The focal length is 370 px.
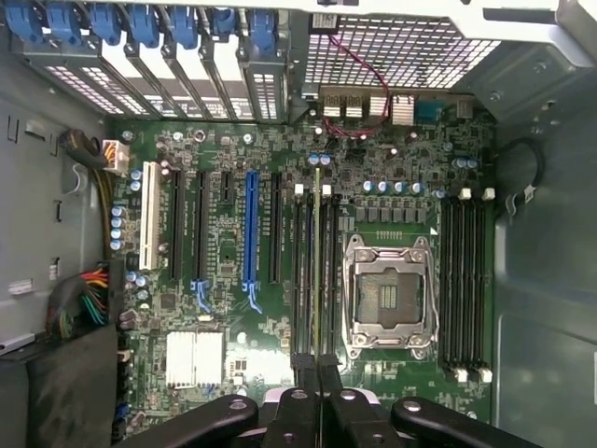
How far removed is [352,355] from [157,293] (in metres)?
0.17

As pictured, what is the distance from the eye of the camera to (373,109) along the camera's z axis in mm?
287

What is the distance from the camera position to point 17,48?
0.656ft

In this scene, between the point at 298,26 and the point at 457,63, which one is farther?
the point at 457,63

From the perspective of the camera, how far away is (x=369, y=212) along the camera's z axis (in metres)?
0.31

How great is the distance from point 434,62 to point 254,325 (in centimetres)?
23.7

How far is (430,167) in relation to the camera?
316 millimetres

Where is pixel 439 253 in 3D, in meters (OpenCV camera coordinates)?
(0.121, 0.021, 0.313)

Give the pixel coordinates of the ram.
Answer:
[316, 261]

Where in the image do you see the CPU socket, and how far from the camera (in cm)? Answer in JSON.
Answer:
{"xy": [390, 294], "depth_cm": 30.8}

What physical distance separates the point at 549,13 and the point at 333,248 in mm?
201

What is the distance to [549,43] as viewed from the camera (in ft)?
0.60

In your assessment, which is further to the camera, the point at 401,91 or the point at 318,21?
the point at 401,91

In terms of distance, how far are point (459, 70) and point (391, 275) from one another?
0.16 m

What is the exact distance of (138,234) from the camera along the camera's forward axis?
30.5 cm

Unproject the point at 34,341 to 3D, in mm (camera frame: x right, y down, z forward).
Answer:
(-161, 69, 222)

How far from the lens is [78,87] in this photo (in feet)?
0.79

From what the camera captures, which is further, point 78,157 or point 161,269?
point 161,269

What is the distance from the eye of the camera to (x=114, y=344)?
0.897 ft
